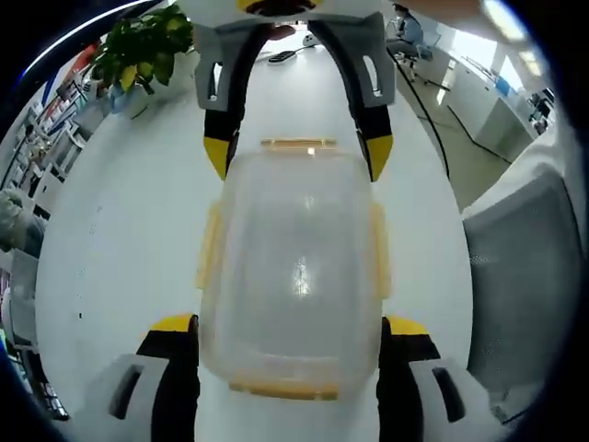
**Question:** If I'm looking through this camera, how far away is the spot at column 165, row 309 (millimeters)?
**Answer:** 169 mm.

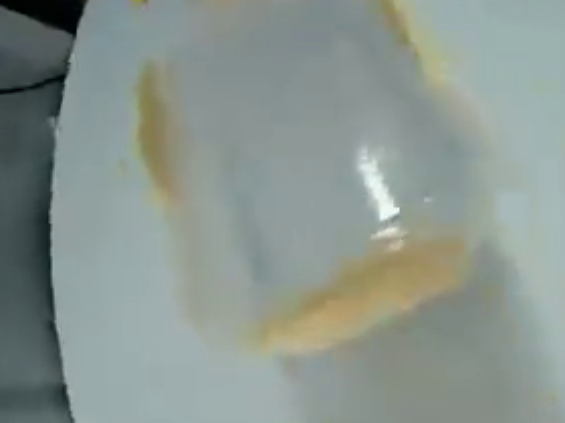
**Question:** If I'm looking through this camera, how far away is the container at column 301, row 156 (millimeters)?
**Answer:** 232 mm.

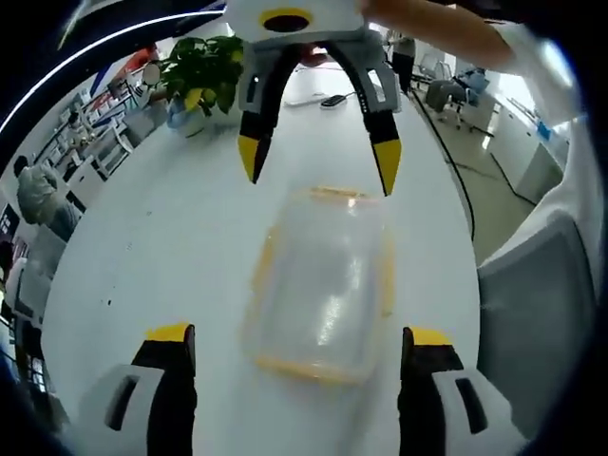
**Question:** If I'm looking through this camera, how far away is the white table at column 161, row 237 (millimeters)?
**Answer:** 303 mm.

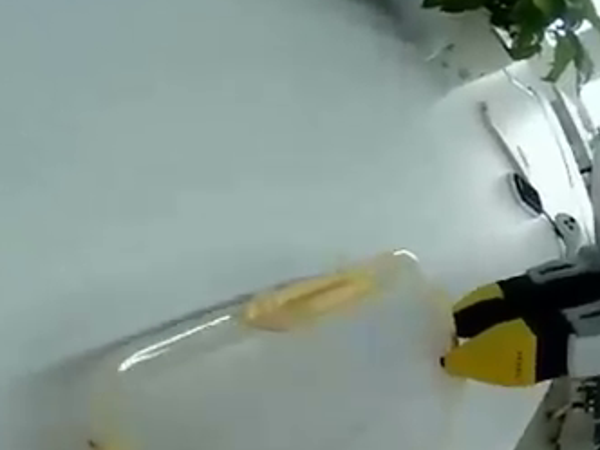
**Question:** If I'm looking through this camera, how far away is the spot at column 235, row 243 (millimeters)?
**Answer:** 214 mm.

